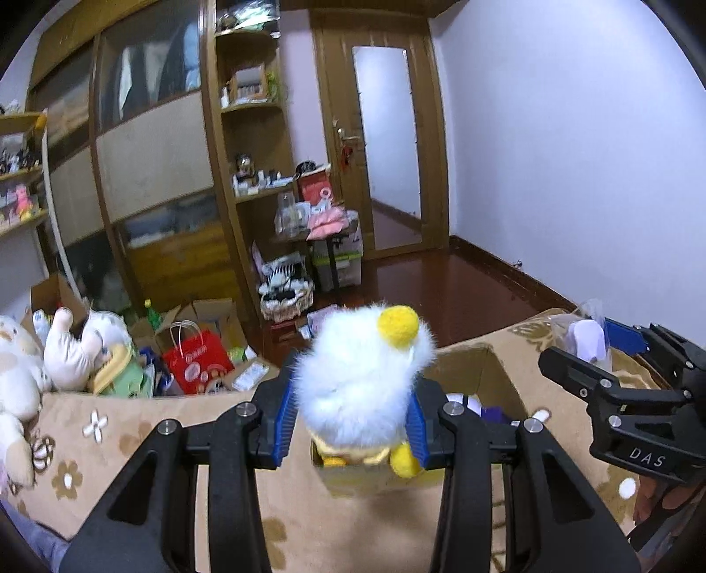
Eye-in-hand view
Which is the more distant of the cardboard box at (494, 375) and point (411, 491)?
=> The cardboard box at (494, 375) is further.
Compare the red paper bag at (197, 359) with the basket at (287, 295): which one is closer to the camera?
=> Going with the red paper bag.
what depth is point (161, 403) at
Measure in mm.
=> The depth is 428 millimeters.
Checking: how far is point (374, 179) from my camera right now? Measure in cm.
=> I'd say 187.0 centimeters.
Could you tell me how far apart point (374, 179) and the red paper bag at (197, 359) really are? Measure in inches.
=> That's roughly 64.5 inches.
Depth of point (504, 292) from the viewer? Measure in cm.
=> About 152.0 centimeters.
